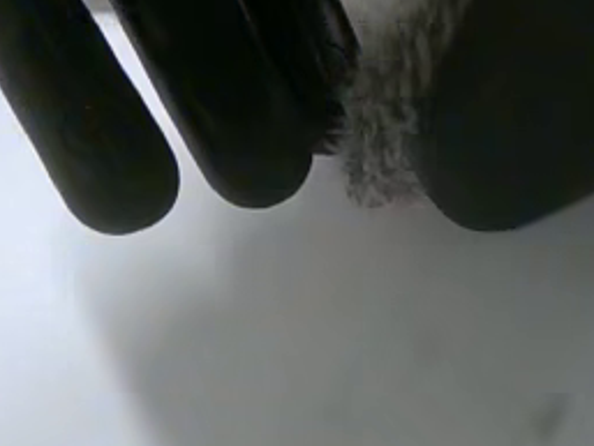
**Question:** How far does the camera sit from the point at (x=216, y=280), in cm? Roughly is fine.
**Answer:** Around 18 centimetres.

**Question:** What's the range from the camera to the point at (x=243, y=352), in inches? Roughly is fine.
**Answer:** Its depth is about 6 inches.

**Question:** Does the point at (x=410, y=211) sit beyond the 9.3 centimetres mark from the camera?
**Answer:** yes

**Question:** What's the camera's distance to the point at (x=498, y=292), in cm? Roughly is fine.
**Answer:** 14 centimetres from the camera.

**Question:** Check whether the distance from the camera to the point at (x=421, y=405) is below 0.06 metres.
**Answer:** no

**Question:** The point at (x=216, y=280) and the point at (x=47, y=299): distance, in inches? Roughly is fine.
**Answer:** ~2 inches

